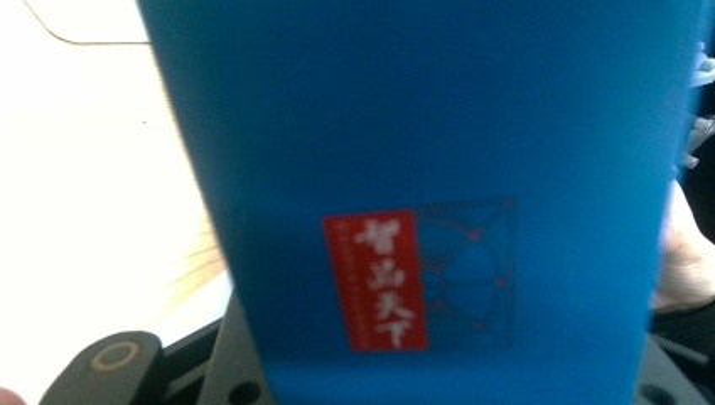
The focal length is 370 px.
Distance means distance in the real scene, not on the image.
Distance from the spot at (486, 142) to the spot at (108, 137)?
Around 190 millimetres.

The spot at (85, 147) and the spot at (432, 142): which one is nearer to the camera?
The spot at (432, 142).

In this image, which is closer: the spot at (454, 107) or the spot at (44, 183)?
The spot at (454, 107).

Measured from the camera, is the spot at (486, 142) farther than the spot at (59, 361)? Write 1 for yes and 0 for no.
0

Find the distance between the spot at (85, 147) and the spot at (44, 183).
Around 24 millimetres.

